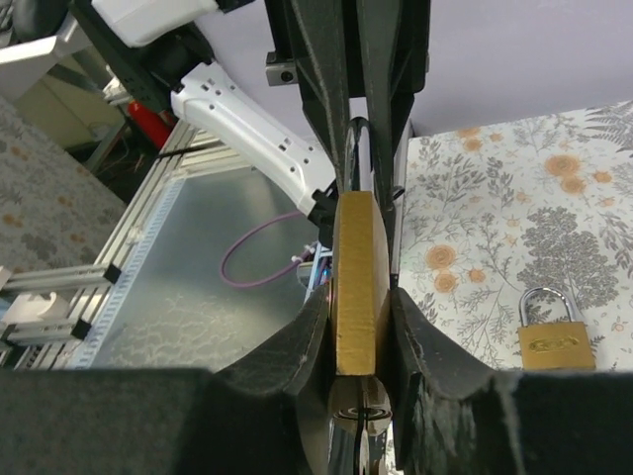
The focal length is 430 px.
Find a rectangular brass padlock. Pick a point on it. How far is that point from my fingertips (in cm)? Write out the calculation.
Where the fingertips would meet: at (363, 295), depth ≈ 14.9 cm
Rectangular brass padlock: at (555, 346), depth ≈ 43.2 cm
Forward = object depth − fingertip depth = 43.2 − 14.9 = 28.3 cm
Right of the fingertips ≈ 19.3 cm
Down from the fingertips ≈ 8.7 cm
Total distance = √(forward² + right² + down²) = √(28.3² + 19.3² + 8.7²) = 35.3 cm
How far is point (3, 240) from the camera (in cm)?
173.8
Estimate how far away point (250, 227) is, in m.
0.718
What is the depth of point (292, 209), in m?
0.713
